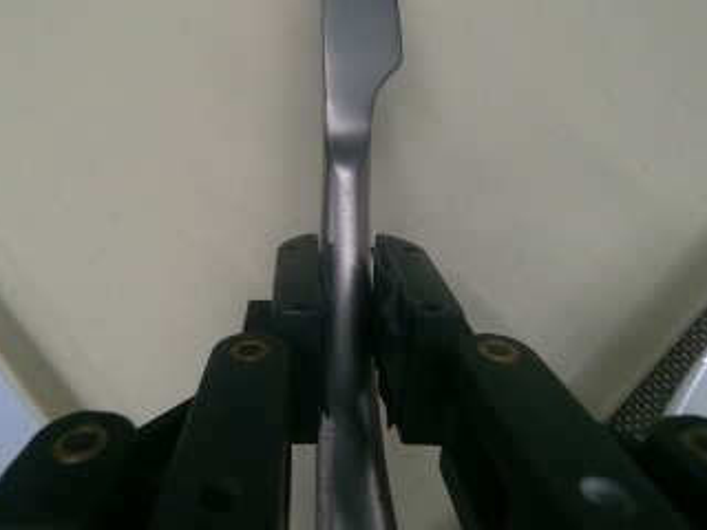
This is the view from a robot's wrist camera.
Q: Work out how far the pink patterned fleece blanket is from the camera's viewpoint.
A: I can't answer that: there isn't a pink patterned fleece blanket in the photo.
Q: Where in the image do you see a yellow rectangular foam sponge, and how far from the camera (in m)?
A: I can't spot any yellow rectangular foam sponge.
